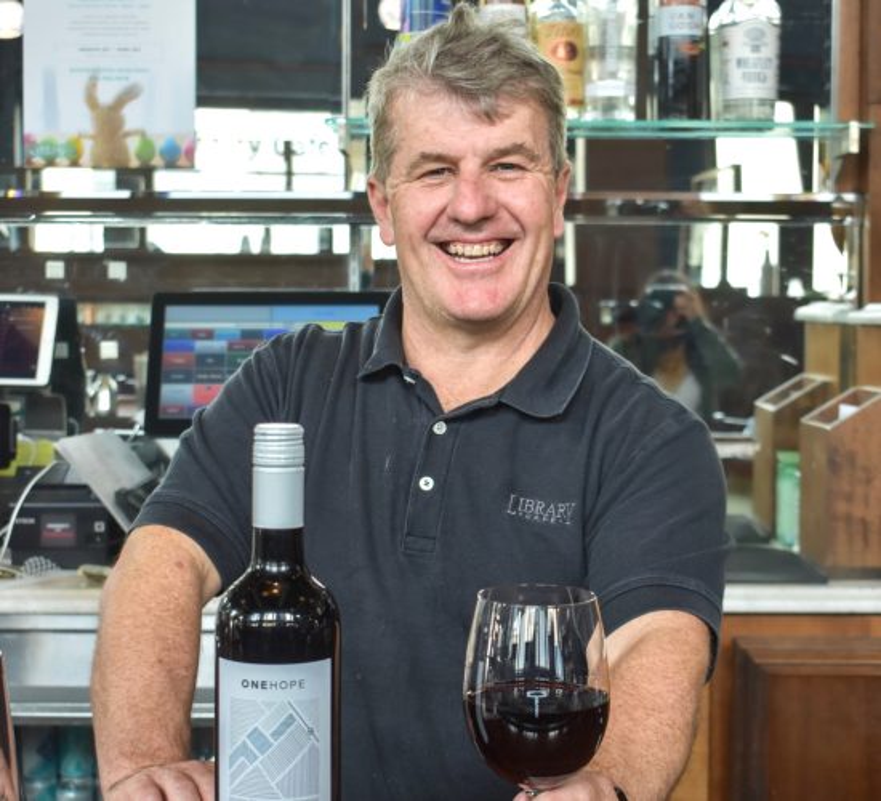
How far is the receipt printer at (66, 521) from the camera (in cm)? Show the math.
Endpoints: (11, 533), (124, 533)
Actual size ~ 18.6 cm
Size in the image = 124 - 11 = 113 px
Focal length ~ 1480 px
Depth = focal length * actual size / size in the image = 1480 * 18.6 / 113 = 243.6 cm
